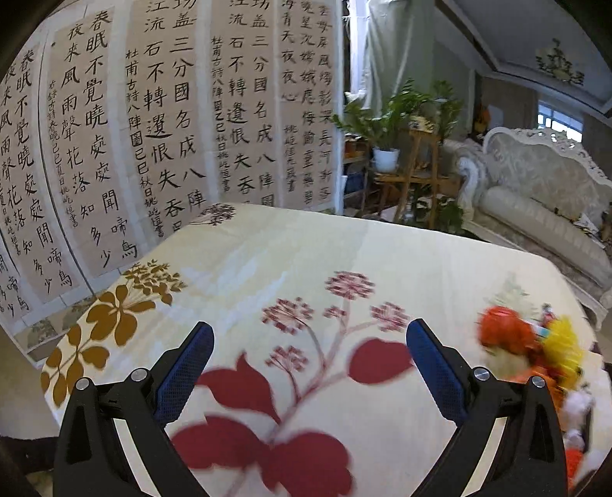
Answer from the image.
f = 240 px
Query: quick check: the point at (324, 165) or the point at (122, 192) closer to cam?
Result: The point at (122, 192).
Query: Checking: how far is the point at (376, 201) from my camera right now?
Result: 175.6 centimetres.
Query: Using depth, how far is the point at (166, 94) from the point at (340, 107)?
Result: 78.6 centimetres.
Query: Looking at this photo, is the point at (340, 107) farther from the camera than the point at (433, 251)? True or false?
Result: True.
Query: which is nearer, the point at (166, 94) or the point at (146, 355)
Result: The point at (146, 355).
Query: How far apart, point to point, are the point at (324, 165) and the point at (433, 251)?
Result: 87.4 centimetres.
